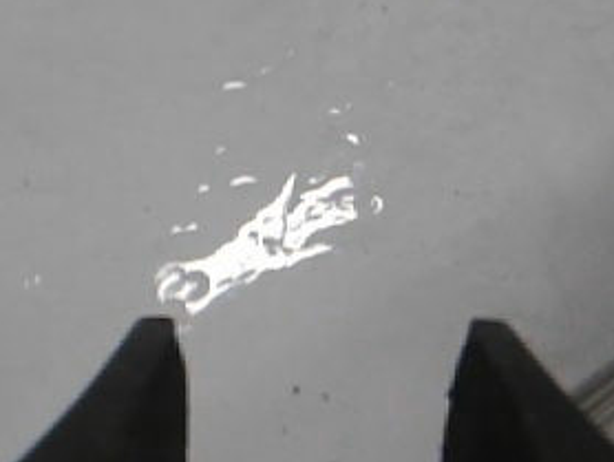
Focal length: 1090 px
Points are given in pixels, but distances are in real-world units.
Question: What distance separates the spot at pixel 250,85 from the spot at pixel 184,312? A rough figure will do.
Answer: 55 millimeters

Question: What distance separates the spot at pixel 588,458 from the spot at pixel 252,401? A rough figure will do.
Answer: 169 millimeters

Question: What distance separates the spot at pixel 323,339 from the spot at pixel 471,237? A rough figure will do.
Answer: 46 millimeters

